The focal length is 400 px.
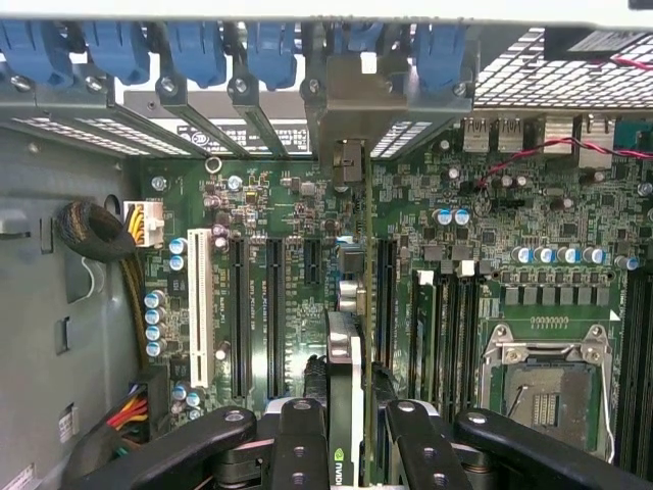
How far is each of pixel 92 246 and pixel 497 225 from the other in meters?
0.201

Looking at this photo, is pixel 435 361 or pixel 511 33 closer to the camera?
pixel 511 33

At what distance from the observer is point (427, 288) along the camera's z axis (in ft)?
0.719

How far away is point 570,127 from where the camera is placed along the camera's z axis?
0.631 feet

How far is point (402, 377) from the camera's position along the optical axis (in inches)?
9.02

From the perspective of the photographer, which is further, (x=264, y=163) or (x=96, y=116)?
(x=264, y=163)

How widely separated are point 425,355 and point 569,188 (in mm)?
124

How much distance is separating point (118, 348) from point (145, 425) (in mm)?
43

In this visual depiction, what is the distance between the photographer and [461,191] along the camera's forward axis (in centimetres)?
21.8

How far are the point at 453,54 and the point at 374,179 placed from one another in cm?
12.4

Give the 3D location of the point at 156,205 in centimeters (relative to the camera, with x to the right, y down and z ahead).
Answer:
(-8.9, -2.3, 21.1)

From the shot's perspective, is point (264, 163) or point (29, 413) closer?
point (29, 413)

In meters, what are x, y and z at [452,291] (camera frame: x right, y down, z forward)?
(0.071, 0.023, 0.224)

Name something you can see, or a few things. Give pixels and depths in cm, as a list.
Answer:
- gpu [345,368]: 13.3 cm
- motherboard [255,194]: 22.1 cm

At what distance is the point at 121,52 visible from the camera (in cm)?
9.8

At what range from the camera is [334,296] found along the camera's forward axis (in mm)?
227

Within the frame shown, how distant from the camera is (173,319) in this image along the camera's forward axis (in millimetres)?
226

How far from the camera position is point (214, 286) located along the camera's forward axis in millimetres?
225
